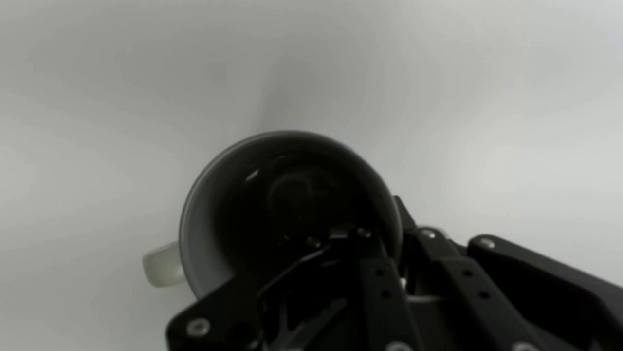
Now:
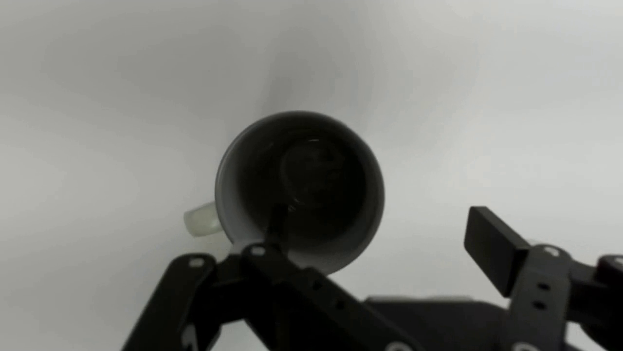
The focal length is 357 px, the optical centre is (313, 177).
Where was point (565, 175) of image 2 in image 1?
[602, 219]
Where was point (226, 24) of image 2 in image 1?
[217, 34]
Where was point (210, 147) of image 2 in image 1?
[192, 172]
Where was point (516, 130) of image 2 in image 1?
[545, 166]
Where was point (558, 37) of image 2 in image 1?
[592, 63]
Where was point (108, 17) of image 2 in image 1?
[86, 21]
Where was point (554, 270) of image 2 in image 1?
on the gripper
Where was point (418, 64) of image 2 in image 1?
[433, 86]
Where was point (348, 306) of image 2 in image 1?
on the gripper
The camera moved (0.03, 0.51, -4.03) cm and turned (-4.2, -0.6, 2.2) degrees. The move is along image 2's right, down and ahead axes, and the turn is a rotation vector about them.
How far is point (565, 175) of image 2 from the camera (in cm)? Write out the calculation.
In image 1: (602, 219)
Lens distortion: small
Without the rotation = (602, 219) rotated by (4.2, 0.6, -2.2) degrees = (608, 182)
Parallax in x = 608 - 565 = 43 px
Pixels from centre = 608 - 313 = 295 px
Depth = (focal length * move right - pixels from centre * move ahead) / parallax = (357 * 0.03 - 295 * (-4.03)) / 43 = (10.71 - (-1188.85)) / 43 = 1199.56 / 43 = 27.9 cm
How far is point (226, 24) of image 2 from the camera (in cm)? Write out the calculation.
In image 1: (217, 34)
Lens distortion: small
Without the rotation = (217, 34) rotated by (4.2, 0.6, -2.2) degrees = (212, 7)
Parallax in y = 7 - 24 = -17 px
Pixels from centre = 7 - 177 = -170 px
Depth = (focal length * move down - pixels from centre * move ahead) / parallax = (357 * 0.51 - (-170) * (-4.03)) / (-17) = (182.07 - 685.1) / (-17) = -503.03 / (-17) = 29.6 cm
